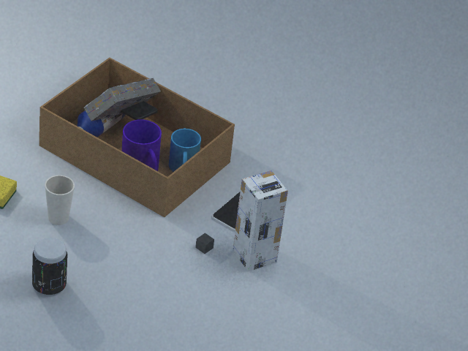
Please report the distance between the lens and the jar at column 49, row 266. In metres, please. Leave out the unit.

3.62

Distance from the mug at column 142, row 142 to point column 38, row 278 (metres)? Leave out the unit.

0.52

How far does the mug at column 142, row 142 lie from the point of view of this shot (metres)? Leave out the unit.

4.03

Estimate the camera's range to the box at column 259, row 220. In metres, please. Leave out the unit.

3.70

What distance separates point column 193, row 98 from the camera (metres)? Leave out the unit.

4.25

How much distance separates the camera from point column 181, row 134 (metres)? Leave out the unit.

4.02

